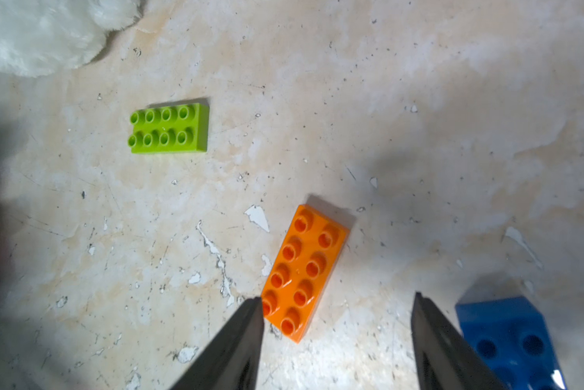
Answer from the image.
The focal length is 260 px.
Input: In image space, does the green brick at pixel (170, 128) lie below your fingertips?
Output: Nope.
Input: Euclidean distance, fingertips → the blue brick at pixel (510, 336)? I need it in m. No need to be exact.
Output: The separation between the fingertips and the blue brick at pixel (510, 336) measures 0.07 meters.
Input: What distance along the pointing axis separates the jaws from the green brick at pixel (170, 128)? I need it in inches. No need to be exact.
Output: The approach-axis offset between the TCP and the green brick at pixel (170, 128) is 4 inches.
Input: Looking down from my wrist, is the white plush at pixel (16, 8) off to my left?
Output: yep
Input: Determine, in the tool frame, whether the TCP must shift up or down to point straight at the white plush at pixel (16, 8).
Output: In the tool frame, the vertical direction toward the white plush at pixel (16, 8) is up.
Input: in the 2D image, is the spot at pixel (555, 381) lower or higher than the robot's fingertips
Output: In the 2D image, the spot at pixel (555, 381) appears lower than the robot's fingertips.
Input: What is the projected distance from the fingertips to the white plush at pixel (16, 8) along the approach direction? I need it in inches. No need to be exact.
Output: The forward offset of the white plush at pixel (16, 8) from the gripper's fingertips along the approach axis is 5 inches.
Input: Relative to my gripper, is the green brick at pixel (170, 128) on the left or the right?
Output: With the gripper as reference, the green brick at pixel (170, 128) sits to the left.
